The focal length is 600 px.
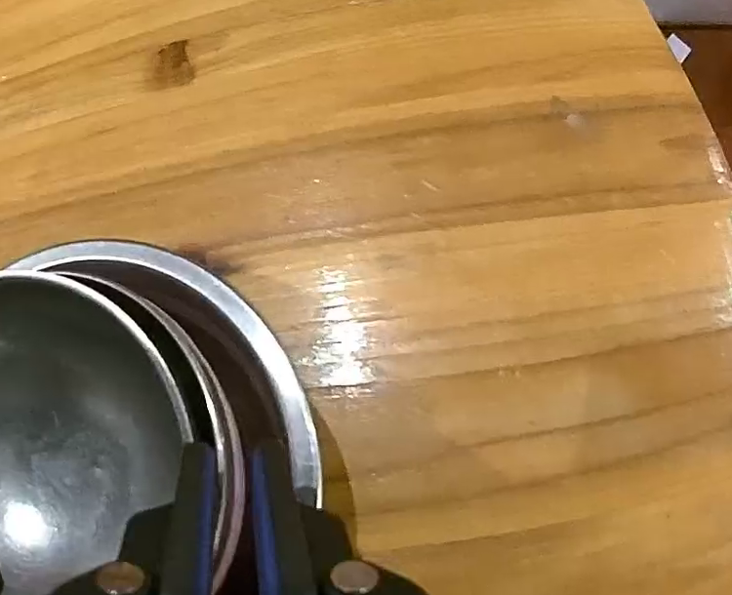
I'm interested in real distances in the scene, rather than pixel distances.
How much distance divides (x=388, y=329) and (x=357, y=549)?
0.077m

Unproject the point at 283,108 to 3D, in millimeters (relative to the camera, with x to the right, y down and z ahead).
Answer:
(-33, -81, 246)

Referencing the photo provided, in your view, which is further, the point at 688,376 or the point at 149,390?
the point at 688,376

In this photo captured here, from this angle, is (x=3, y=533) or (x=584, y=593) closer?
(x=3, y=533)

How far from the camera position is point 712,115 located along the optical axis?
1003mm

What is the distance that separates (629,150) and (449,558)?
0.172 metres

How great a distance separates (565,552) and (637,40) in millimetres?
223

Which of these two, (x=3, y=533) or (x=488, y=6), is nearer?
(x=3, y=533)

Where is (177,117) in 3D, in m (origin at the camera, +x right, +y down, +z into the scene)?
(-0.082, -0.082, 0.250)

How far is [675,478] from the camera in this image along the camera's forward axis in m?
0.187

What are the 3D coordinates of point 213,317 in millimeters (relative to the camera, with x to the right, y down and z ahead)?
(-42, 6, 160)

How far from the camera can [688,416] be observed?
0.633 feet

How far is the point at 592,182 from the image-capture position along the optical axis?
0.225m

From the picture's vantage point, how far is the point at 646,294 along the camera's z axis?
209 millimetres

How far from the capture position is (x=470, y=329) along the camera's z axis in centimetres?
20.9

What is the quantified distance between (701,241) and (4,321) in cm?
24.8

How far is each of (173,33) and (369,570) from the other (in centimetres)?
27.2

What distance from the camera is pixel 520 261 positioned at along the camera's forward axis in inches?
8.51

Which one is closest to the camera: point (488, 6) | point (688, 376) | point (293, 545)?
point (293, 545)

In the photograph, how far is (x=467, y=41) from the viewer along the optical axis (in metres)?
0.252

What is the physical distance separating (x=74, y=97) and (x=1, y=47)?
0.283ft

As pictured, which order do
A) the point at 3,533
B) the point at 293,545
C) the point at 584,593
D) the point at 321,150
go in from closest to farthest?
1. the point at 293,545
2. the point at 3,533
3. the point at 584,593
4. the point at 321,150

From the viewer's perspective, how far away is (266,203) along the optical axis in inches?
9.13
